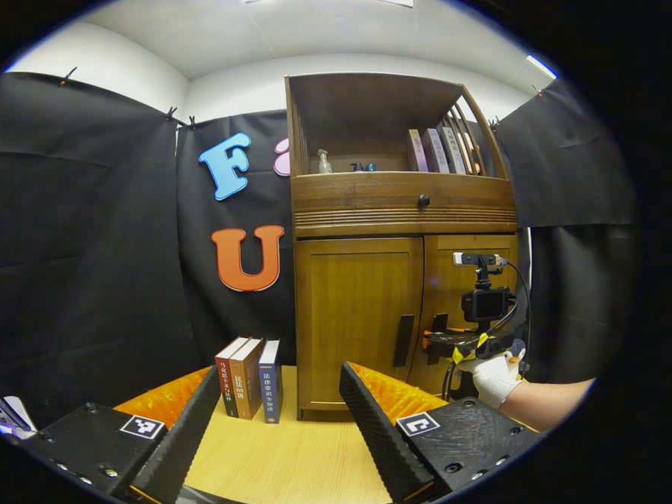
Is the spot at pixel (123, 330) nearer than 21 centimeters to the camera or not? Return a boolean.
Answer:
false
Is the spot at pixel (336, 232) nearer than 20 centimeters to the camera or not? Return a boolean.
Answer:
false
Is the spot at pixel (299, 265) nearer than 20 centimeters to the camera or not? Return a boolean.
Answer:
false
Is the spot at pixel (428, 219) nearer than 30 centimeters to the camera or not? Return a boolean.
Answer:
false
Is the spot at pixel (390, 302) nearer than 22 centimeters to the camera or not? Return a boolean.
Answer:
false
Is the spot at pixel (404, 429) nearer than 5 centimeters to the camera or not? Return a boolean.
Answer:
false
